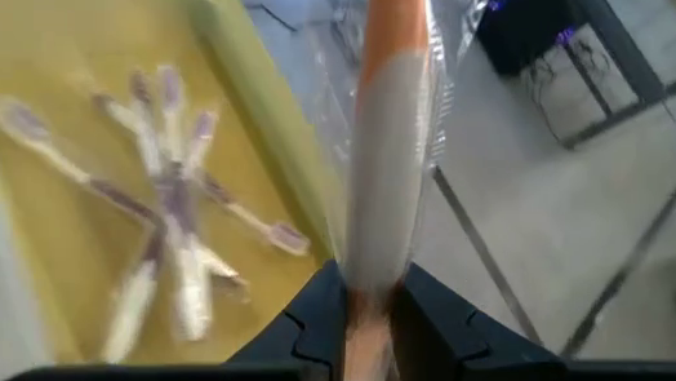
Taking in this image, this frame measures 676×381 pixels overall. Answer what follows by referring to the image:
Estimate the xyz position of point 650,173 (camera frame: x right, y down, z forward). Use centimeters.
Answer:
(241.0, -12.8, 324.1)

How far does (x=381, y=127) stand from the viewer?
0.244 feet

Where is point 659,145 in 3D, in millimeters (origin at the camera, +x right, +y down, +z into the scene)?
(2726, -381, 3569)

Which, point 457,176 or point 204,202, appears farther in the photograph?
point 457,176

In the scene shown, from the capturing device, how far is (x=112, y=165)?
27.8 centimetres

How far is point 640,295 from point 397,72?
2.96 meters

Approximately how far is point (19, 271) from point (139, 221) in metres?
0.11

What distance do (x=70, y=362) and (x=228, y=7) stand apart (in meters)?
0.26

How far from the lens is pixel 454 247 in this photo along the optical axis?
1733mm

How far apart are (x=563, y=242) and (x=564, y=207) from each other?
257 millimetres

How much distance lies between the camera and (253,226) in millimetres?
313

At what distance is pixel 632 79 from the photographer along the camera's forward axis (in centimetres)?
247.8

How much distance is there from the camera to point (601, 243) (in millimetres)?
2420

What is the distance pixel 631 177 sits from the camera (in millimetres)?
3025

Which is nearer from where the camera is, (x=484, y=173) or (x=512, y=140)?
(x=484, y=173)

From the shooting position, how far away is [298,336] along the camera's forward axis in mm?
64

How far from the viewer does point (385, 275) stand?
0.287ft

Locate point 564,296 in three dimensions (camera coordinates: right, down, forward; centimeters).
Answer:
(108.5, 50.9, 200.2)

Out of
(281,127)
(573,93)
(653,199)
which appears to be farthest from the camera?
(653,199)

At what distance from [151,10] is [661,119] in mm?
4721

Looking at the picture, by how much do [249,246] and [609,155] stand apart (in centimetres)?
334.4

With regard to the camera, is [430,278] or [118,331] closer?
[430,278]

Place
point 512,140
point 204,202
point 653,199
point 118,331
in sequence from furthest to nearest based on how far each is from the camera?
point 653,199, point 512,140, point 204,202, point 118,331
